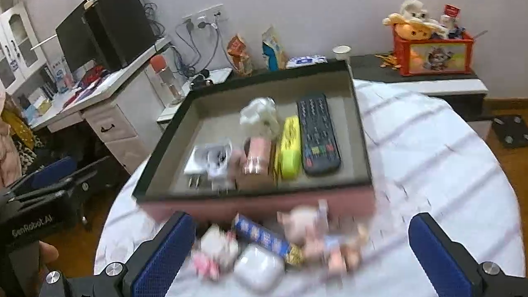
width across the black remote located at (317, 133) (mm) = 42
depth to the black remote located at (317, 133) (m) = 0.33
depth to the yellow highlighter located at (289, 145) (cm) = 32
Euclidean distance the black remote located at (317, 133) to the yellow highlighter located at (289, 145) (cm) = 4
